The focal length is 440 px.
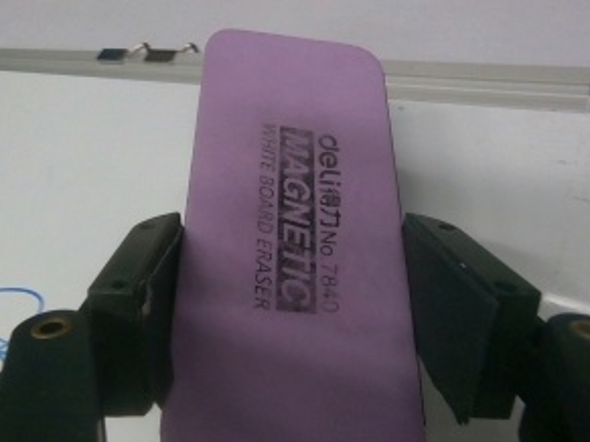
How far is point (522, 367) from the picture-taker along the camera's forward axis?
7.2 cm

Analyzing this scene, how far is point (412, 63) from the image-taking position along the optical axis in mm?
175

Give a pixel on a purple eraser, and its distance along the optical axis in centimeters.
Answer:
(295, 234), 8.9 centimeters

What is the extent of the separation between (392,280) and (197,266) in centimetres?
3.8

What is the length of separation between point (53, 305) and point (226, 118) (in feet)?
0.381

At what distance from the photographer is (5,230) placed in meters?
0.190

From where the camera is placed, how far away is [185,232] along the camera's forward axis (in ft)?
0.292

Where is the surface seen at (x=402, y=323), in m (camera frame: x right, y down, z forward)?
(0.020, 0.019, 0.086)

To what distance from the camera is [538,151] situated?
0.145 metres

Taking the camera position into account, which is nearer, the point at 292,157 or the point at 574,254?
the point at 292,157

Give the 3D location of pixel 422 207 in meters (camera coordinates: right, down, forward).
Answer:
(0.040, -0.004, 0.146)

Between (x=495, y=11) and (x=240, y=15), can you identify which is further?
(x=240, y=15)

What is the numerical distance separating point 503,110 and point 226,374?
0.423ft

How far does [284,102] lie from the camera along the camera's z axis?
102 mm

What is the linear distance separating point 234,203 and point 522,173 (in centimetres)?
9.8

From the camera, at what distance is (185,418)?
2.99 inches

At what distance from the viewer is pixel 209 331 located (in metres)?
0.081

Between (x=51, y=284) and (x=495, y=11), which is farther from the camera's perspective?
(x=495, y=11)
